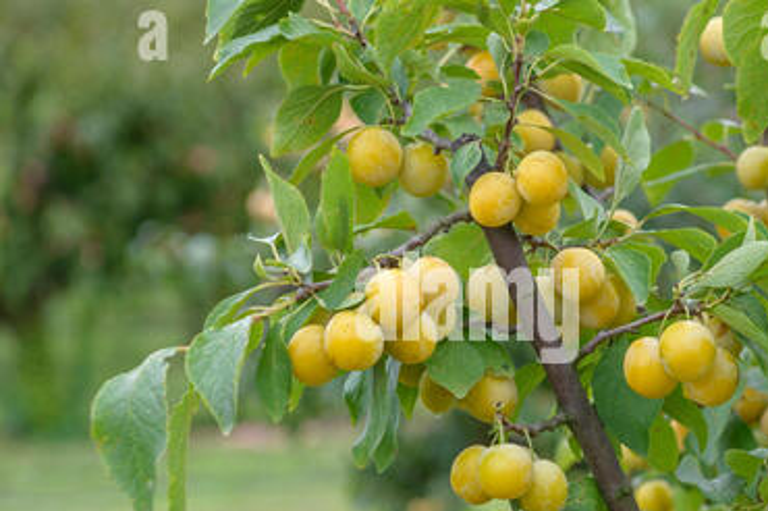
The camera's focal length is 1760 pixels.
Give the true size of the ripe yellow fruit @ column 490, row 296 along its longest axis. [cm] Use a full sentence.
Along its longest axis, the ripe yellow fruit @ column 490, row 296 measures 3.0 cm.

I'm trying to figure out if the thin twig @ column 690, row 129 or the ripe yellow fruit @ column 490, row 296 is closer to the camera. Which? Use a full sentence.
In the comparison between the thin twig @ column 690, row 129 and the ripe yellow fruit @ column 490, row 296, the closer to the camera is the ripe yellow fruit.

